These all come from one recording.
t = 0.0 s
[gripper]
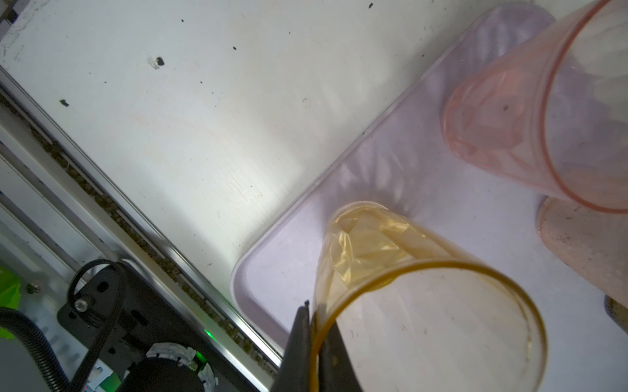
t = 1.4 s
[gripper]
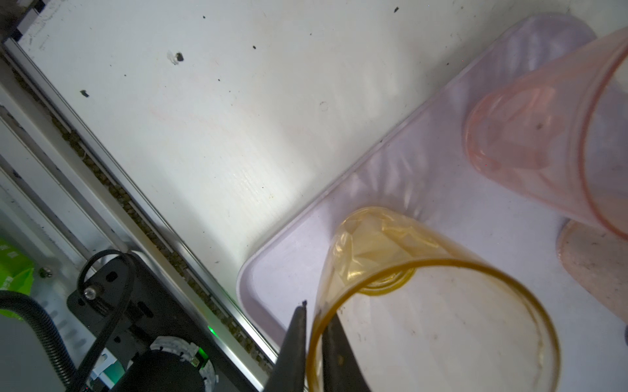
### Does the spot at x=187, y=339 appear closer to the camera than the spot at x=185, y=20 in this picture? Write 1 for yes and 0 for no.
0

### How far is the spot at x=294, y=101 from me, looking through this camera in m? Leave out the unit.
0.147

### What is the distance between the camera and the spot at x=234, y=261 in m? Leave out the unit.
0.173

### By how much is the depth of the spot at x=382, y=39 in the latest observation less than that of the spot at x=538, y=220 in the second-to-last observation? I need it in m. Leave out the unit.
0.023

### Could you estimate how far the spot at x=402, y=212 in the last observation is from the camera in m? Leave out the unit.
0.155

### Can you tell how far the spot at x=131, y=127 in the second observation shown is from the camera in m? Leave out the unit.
0.156

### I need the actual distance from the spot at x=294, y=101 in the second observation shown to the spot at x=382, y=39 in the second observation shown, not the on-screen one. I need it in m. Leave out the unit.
0.065

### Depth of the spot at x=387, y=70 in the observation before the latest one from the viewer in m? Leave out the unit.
0.145

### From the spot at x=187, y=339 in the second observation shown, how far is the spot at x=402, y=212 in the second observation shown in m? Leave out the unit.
0.197

